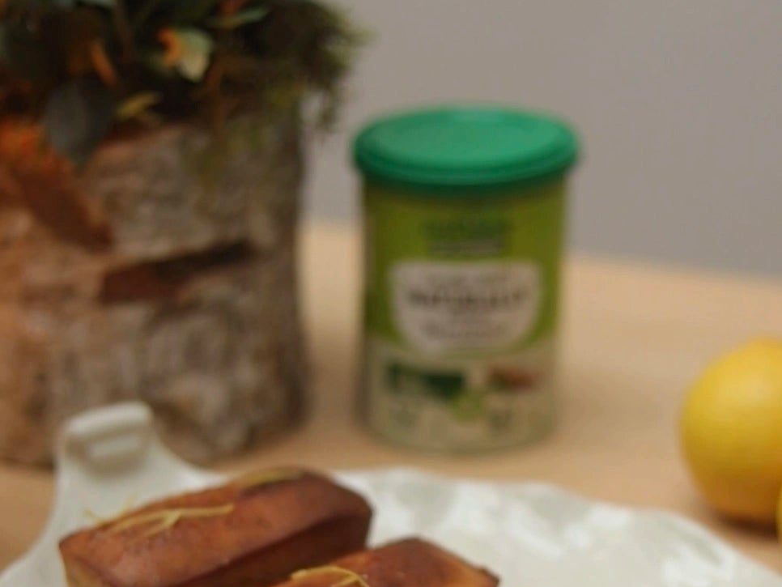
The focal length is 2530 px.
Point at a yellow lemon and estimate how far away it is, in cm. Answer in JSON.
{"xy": [755, 422], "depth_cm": 80.0}
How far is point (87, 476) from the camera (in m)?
0.792
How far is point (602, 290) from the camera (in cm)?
104.1
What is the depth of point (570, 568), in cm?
76.9
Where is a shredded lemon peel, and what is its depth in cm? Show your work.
Position in the image: (166, 519)
Endpoints: (108, 527), (234, 505)
Span in the image = sqrt((234 - 108)^2 + (527 - 505)^2) = 128 px
Physical span: about 3.7 cm
Distance from the camera = focal length * physical span / span in the image = 2530 * 3.7 / 128 = 73.1 cm
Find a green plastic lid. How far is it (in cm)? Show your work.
Position in the image: (464, 148)
Endpoints: (352, 150), (579, 146)
Span in the image = sqrt((579 - 352)^2 + (150 - 146)^2) = 227 px
Physical span: about 7.6 cm
Distance from the camera = focal length * physical span / span in the image = 2530 * 7.6 / 227 = 84.7 cm
